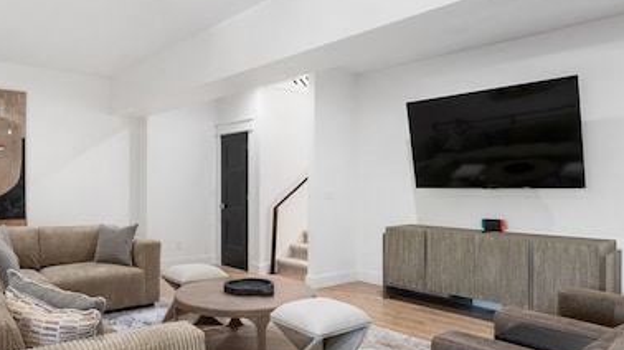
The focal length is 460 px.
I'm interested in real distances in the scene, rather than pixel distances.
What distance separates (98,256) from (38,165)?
6.35 ft

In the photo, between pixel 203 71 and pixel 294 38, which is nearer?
pixel 294 38

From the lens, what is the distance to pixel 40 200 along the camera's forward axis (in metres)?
5.71

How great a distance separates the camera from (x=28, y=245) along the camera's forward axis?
4434 mm

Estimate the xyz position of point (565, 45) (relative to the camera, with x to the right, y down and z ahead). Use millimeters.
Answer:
(2212, -1129, 4162)

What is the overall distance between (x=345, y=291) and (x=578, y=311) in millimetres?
2819

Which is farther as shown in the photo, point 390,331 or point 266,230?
point 266,230

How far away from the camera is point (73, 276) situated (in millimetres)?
3998

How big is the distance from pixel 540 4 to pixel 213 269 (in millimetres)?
3221

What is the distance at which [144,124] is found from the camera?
6577mm

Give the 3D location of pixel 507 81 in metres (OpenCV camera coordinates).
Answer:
(1.86, -0.89, 4.51)

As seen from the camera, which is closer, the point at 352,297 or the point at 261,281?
the point at 261,281

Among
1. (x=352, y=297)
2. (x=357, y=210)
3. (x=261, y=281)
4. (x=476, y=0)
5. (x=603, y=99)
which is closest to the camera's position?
(x=476, y=0)

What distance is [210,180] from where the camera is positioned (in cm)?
724

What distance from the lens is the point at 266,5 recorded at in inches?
153

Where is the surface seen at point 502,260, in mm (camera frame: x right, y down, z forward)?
(1687, 761, 4122)

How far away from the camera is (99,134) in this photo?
6.29 m

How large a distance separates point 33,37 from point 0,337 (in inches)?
164

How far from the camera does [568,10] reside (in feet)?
11.9

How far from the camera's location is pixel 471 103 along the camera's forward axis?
4.53 m

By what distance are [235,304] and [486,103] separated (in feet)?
9.89

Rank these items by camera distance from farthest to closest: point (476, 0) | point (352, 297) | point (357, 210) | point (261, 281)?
1. point (357, 210)
2. point (352, 297)
3. point (261, 281)
4. point (476, 0)

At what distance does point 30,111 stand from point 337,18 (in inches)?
174
